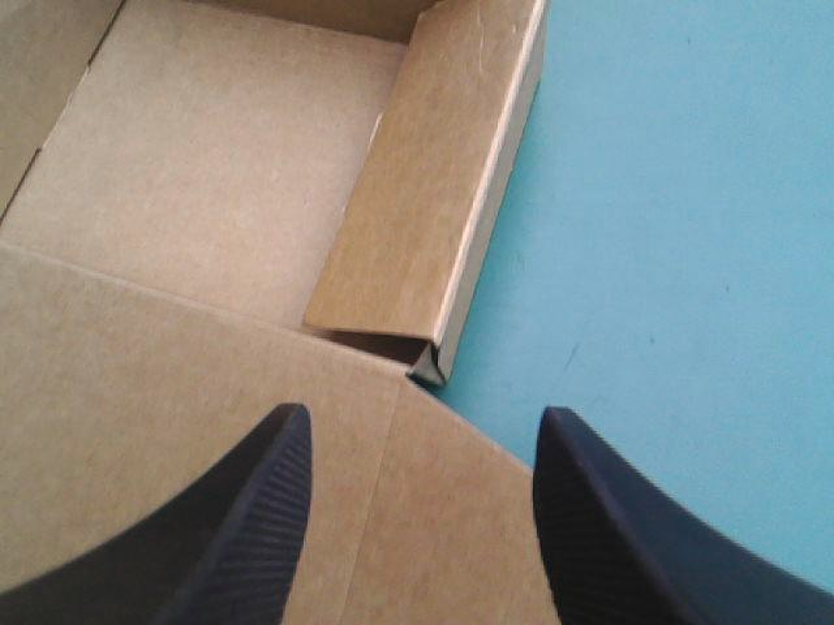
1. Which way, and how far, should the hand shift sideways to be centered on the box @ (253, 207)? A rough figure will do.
left by 9 cm
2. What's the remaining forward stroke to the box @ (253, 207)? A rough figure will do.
roughly 22 cm
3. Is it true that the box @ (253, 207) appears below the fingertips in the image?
no
